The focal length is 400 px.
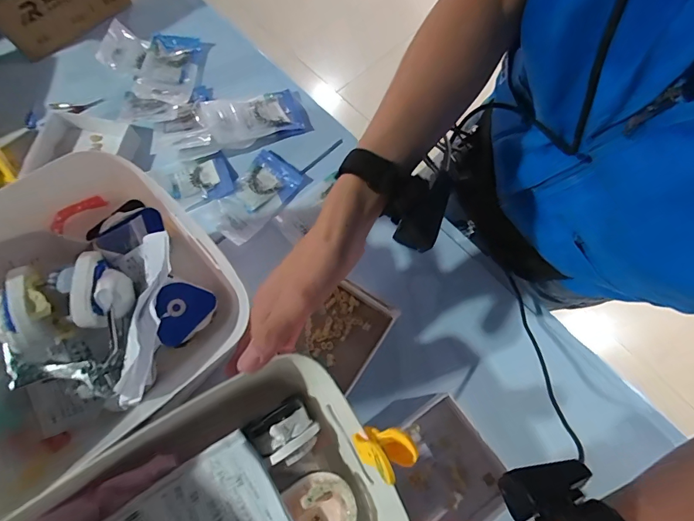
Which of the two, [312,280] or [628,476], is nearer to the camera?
[312,280]

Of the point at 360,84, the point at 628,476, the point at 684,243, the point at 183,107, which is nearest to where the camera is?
the point at 684,243

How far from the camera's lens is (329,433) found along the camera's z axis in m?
0.419

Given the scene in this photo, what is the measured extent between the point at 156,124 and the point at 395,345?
1.506 ft

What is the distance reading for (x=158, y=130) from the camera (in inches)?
22.48

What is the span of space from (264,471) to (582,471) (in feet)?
0.864

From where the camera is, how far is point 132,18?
0.688 meters

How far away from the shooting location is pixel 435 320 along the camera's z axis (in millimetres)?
535

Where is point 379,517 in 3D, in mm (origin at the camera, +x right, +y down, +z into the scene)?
(30, 240, 376)

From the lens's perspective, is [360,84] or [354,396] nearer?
[354,396]

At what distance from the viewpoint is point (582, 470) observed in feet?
1.083

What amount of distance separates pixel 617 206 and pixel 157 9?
0.820 metres

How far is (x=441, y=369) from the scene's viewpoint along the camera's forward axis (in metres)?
0.522

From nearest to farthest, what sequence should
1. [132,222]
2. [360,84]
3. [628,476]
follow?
[132,222]
[628,476]
[360,84]

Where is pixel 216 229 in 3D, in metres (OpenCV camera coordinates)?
(-0.185, -0.043, 0.557)

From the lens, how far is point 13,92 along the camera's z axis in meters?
0.609

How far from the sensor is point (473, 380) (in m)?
0.534

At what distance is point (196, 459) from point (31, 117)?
0.594 meters

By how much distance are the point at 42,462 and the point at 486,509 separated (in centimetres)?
46.4

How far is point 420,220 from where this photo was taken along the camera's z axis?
33.5 centimetres

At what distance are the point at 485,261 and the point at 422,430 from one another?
24.0 centimetres

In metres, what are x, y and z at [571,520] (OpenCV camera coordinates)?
(0.150, 0.173, 0.275)

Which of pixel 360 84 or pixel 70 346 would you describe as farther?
pixel 360 84
